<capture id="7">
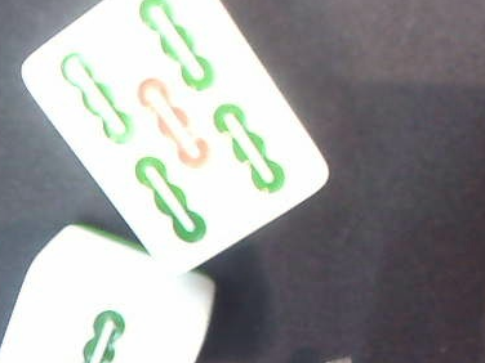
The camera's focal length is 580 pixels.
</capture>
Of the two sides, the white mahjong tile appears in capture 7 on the left.
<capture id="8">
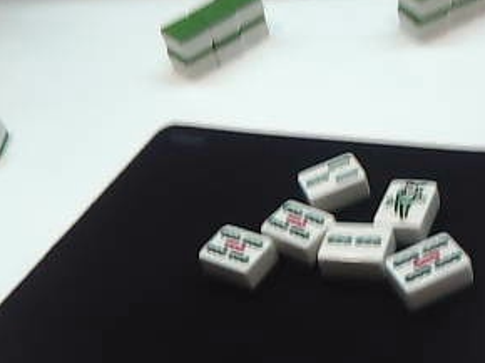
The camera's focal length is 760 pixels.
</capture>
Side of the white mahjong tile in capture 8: right.
